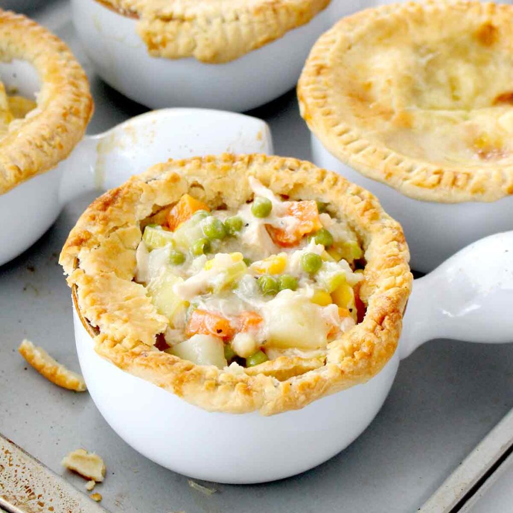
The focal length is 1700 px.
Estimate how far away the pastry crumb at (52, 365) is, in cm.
68.9
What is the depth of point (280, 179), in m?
0.642
